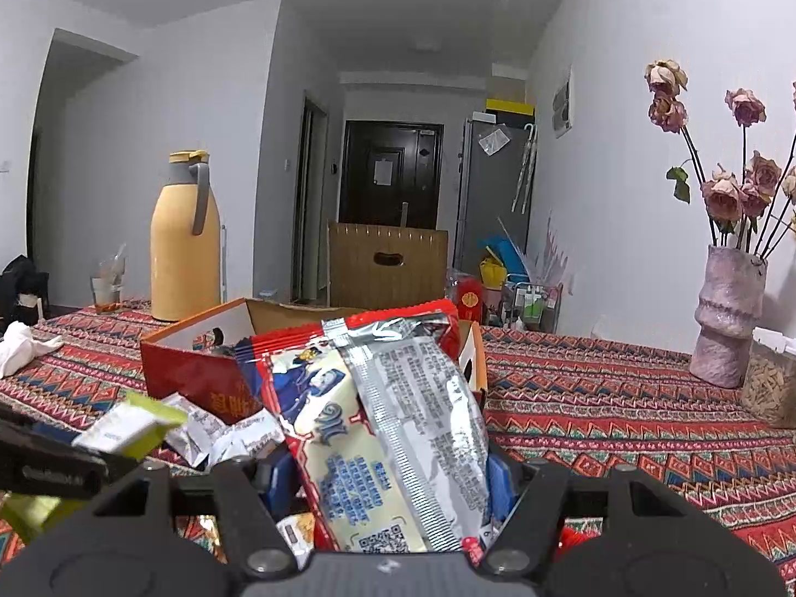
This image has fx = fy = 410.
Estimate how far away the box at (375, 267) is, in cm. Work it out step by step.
True span ≈ 37.2 cm
Edges: (329, 265), (445, 271)
Apparent span = √((445 − 329)² + (271 − 265)²) = 116 px
Distance from the camera = focal length × true span / apparent span = 410 × 37.2 / 116 = 131.5 cm
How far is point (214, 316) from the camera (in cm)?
47.6
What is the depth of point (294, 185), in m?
3.370
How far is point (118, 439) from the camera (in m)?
0.187
